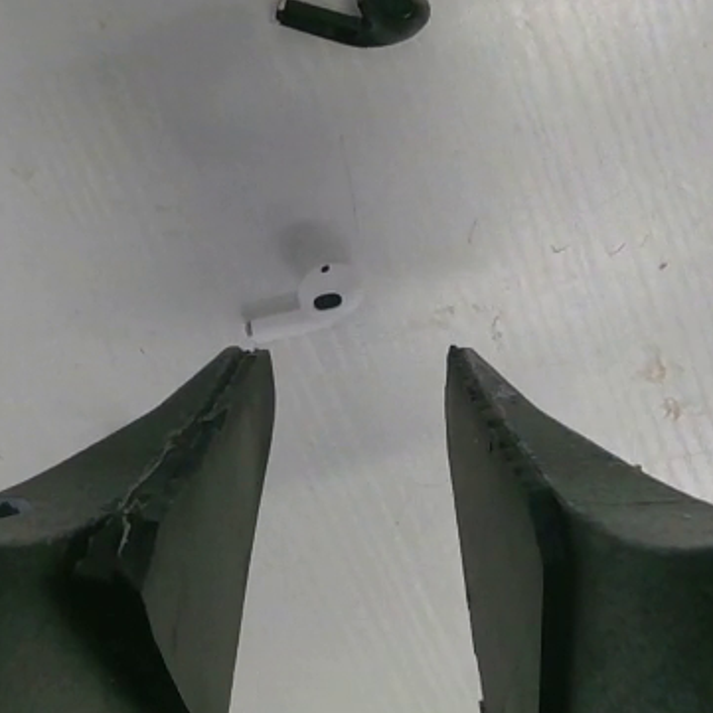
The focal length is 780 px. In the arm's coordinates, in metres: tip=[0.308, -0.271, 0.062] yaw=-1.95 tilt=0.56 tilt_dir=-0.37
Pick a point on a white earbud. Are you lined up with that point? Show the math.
White earbud: at (309, 305)
Going straight down, the gripper lands at: (357, 285)
Error right in the image: about -0.012 m
Error up in the image: about -0.006 m
Image right, in the arm's axes = (cos(yaw), sin(yaw)) = (cos(-1.95), sin(-1.95)) = (-0.370, -0.929)
Image up, in the arm's axes = (-sin(yaw), cos(yaw)) = (0.929, -0.370)
Move = error right * image right + error up * image up = -0.012 * (-0.370, -0.929) + (-0.006) * (0.929, -0.370) = (-0.001, 0.013) m
Target = tip + move = (0.308, -0.271) + (-0.001, 0.013) = (0.307, -0.258) m
Distance to move = sqrt((-0.001)^2 + 0.013^2) = 0.013 m
Lined up (within 0.02 m)? 0.013 < 0.02, so yes
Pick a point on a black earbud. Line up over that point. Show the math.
Black earbud: at (368, 14)
Going straight down, the gripper lands at: (357, 285)
Error right in the image: about 0.003 m
Error up in the image: about 0.064 m
Image right, in the arm's axes = (cos(yaw), sin(yaw)) = (cos(-1.95), sin(-1.95)) = (-0.370, -0.929)
Image up, in the arm's axes = (-sin(yaw), cos(yaw)) = (0.929, -0.370)
Move = error right * image right + error up * image up = 0.003 * (-0.370, -0.929) + 0.064 * (0.929, -0.370) = (0.058, -0.026) m
Target = tip + move = (0.308, -0.271) + (0.058, -0.026) = (0.366, -0.297) m
Distance to move = sqrt(0.058^2 + (-0.026)^2) = 0.064 m
Already lined up (within 0.02 m)? 0.064 >= 0.02, so no
